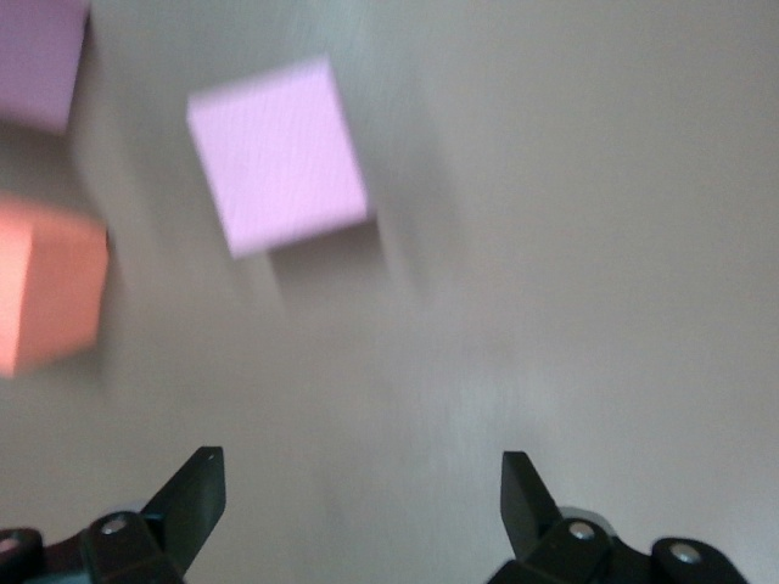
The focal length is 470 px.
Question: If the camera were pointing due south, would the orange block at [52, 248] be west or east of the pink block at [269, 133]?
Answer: east

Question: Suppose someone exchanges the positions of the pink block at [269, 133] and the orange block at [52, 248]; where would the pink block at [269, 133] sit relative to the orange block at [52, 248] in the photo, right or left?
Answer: left

